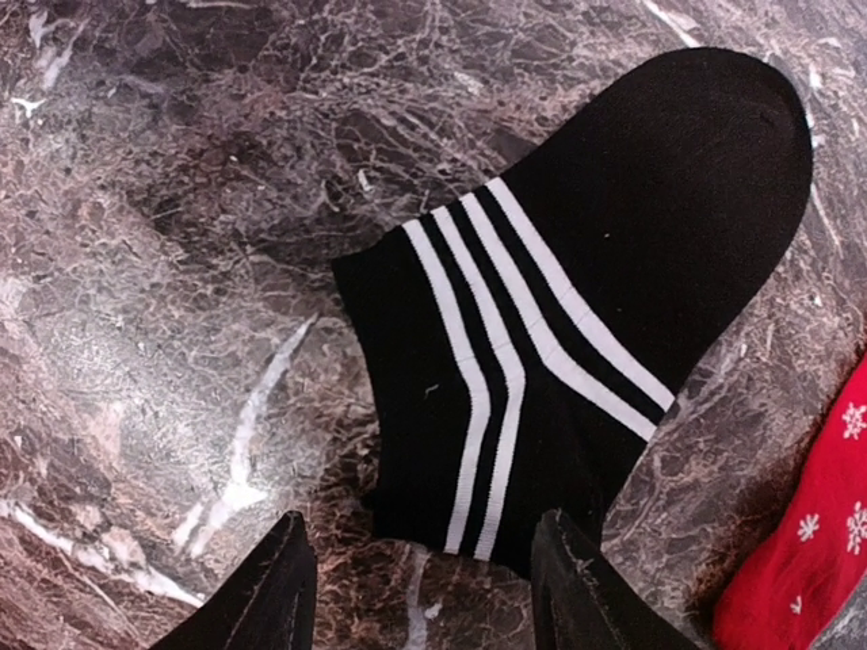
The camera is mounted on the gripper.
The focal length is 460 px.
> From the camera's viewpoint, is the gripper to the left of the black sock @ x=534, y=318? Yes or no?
Yes.
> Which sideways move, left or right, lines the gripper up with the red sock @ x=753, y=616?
Right.
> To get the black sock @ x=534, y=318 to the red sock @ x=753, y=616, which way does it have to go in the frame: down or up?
Down.
